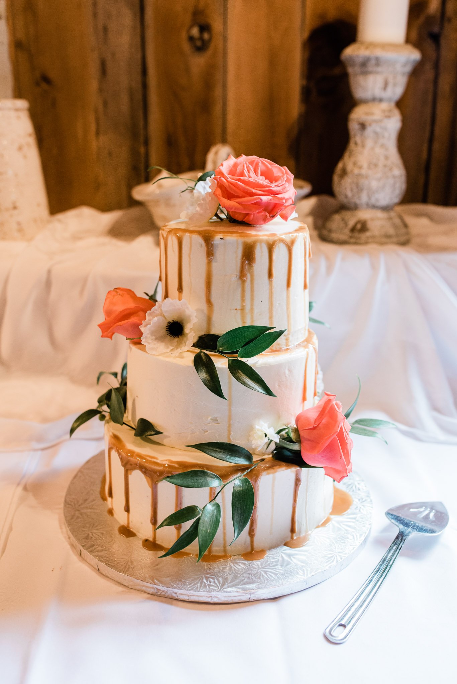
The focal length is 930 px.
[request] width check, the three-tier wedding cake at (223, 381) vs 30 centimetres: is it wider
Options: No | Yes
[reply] No
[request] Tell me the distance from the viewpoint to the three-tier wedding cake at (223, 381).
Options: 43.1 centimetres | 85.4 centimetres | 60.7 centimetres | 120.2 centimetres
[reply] 85.4 centimetres
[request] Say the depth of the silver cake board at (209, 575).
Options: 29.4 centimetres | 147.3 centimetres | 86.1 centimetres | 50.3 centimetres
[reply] 86.1 centimetres
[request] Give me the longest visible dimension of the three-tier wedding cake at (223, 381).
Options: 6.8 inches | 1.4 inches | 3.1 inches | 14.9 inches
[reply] 14.9 inches
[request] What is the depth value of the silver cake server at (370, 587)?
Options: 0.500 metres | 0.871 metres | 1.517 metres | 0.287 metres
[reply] 0.871 metres
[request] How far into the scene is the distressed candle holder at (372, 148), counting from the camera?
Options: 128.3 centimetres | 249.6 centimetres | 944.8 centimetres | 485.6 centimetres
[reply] 128.3 centimetres
